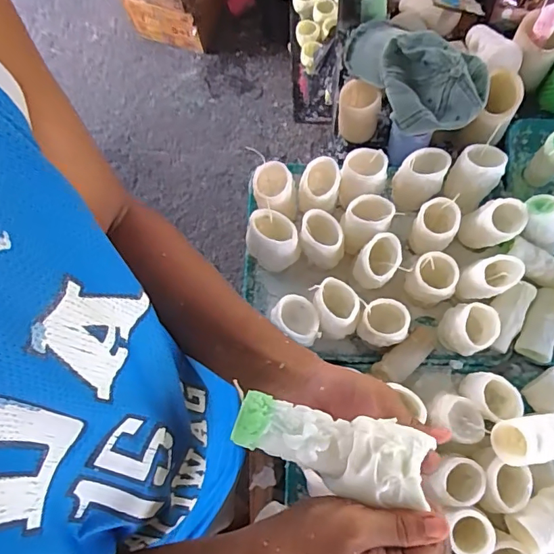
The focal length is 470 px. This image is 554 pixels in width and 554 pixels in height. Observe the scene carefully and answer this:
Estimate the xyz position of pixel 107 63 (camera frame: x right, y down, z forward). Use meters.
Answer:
(-0.594, -0.750, 1.823)

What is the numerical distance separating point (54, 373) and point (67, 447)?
63mm

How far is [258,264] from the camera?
2.563 feet

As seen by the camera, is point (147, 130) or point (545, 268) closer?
point (545, 268)

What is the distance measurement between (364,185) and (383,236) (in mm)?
102

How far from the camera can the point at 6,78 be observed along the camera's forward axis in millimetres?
245

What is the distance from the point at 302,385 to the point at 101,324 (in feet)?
0.517

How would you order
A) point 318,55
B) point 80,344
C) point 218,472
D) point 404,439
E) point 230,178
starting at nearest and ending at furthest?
point 80,344 → point 404,439 → point 218,472 → point 318,55 → point 230,178

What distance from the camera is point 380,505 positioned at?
30.4 cm

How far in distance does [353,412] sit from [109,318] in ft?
0.601

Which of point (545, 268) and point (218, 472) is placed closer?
point (218, 472)

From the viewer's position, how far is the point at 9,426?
26.4cm

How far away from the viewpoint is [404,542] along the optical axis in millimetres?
291

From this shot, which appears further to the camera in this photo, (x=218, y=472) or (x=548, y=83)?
(x=548, y=83)

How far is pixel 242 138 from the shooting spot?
165.8cm

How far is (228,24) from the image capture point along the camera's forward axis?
1.747 m

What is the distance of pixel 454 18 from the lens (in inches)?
33.41

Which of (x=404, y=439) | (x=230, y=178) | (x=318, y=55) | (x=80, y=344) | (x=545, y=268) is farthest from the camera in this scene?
(x=230, y=178)

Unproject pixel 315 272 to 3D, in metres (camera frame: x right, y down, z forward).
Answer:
(0.066, -0.003, 0.769)

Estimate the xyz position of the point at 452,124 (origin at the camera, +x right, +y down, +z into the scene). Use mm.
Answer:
(272, -231, 728)

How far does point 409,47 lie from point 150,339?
0.651 metres

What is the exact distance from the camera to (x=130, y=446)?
0.323 meters

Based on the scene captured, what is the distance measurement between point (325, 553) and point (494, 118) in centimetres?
69.0
